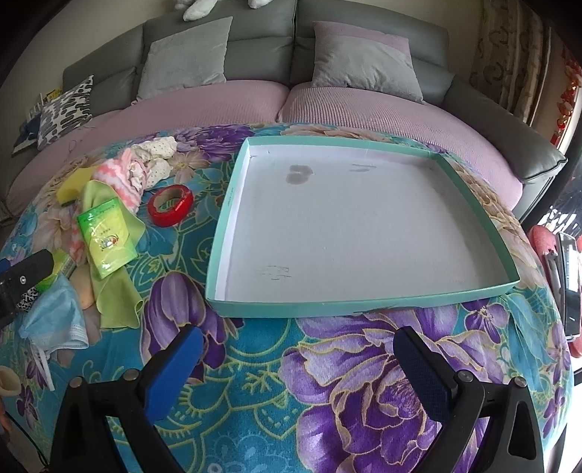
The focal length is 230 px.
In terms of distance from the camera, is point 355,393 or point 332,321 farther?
point 332,321

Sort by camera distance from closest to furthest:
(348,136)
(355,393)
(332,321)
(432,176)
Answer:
1. (355,393)
2. (332,321)
3. (432,176)
4. (348,136)

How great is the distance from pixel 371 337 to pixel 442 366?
0.092 metres

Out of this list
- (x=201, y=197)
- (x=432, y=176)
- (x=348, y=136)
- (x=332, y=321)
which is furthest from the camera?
(x=348, y=136)

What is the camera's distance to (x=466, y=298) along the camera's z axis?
0.148 m

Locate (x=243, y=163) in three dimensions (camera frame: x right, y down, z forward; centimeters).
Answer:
(-5.8, -9.0, 26.8)

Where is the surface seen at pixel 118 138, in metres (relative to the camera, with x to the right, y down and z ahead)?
(-0.438, -0.262, 0.422)

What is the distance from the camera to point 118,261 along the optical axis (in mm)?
169

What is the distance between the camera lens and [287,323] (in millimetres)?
158

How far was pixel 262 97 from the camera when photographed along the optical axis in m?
0.558

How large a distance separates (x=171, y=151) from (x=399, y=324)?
35.8cm

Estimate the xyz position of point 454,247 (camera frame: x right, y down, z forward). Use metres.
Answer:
(0.175, 0.008, 0.201)

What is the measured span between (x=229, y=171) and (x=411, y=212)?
227 millimetres

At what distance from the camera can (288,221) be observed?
0.724 feet

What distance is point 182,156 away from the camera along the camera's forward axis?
31.3 cm

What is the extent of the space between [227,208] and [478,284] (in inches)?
10.19

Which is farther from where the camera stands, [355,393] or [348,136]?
[348,136]

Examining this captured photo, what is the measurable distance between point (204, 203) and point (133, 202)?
0.264ft

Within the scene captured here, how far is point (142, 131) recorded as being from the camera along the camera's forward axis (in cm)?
42.9

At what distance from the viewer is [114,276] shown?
0.164 meters

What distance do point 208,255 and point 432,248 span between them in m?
0.217

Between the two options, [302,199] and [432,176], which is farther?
[432,176]

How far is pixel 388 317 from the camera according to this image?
6.32 inches
